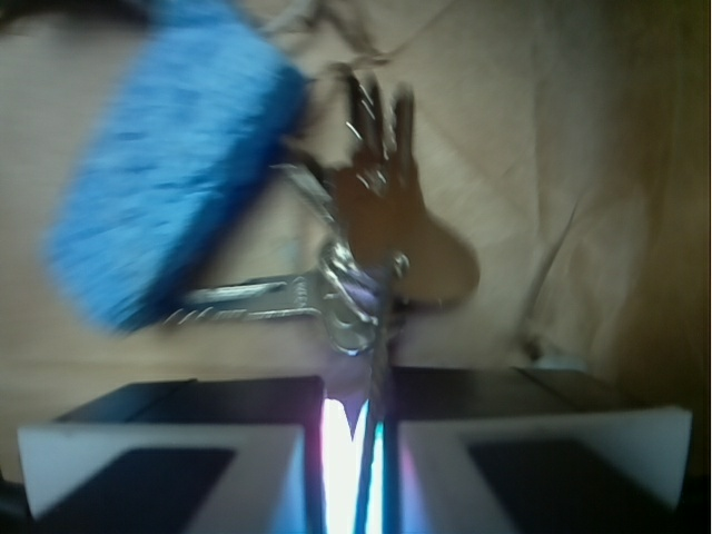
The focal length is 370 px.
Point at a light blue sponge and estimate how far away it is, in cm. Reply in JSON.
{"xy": [184, 147], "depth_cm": 7.2}
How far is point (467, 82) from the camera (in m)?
0.097
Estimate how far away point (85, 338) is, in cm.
9.5
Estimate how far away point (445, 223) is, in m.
0.094
